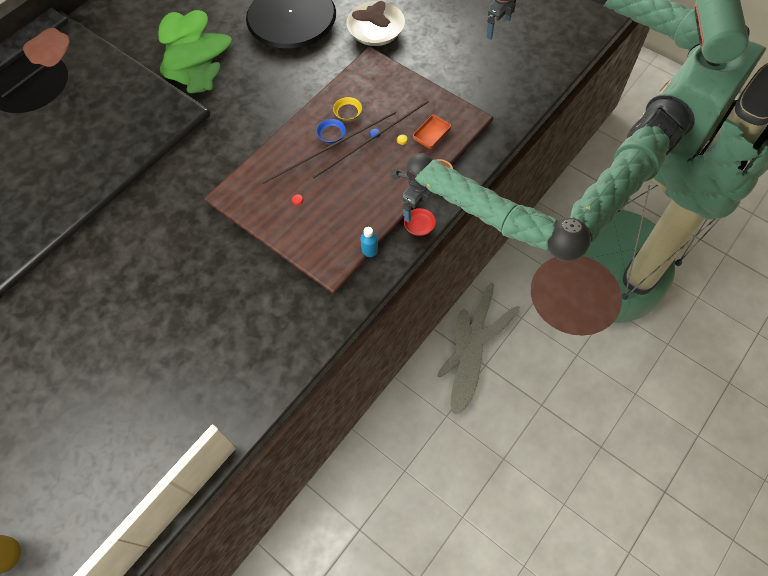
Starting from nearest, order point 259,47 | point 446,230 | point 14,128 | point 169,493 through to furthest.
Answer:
1. point 169,493
2. point 446,230
3. point 14,128
4. point 259,47

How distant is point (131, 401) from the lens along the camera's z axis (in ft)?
6.678

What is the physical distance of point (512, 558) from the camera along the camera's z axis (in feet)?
8.528

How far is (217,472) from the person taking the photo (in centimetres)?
193.1

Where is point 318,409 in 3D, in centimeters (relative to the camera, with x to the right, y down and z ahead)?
(-22.3, 41.3, 221.0)

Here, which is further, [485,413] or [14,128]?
[485,413]

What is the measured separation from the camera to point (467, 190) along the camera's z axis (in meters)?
1.852

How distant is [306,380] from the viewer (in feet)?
6.733

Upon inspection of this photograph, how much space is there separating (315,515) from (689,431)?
5.375 feet

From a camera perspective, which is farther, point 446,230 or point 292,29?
point 292,29

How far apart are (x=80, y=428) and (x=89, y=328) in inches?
13.24

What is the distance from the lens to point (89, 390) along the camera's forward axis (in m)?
2.055

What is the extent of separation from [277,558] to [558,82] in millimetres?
2211

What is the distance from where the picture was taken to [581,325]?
1964mm

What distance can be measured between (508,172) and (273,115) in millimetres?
938

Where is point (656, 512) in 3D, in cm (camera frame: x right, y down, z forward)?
(111.6, 91.9, 266.4)

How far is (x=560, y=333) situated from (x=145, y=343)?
6.026ft

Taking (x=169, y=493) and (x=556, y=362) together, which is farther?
(x=556, y=362)

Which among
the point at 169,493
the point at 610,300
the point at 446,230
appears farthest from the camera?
the point at 446,230

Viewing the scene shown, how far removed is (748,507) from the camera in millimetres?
2664

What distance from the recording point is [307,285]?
2.203m

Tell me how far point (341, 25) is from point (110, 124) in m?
1.027

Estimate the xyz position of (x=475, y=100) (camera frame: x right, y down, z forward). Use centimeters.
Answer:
(35.9, -73.5, 254.9)
